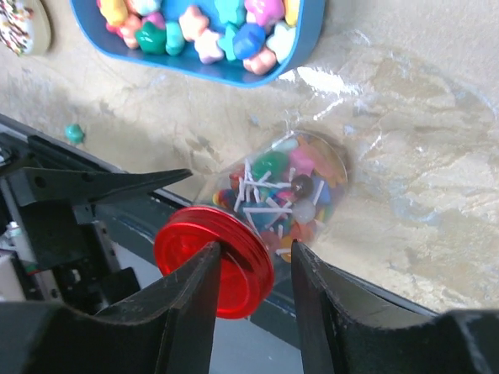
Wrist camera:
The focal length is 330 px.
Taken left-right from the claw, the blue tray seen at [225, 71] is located 2.0 cm left.
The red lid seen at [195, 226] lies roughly 2.8 cm from the fingertips.
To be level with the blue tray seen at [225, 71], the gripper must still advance 13.2 cm.
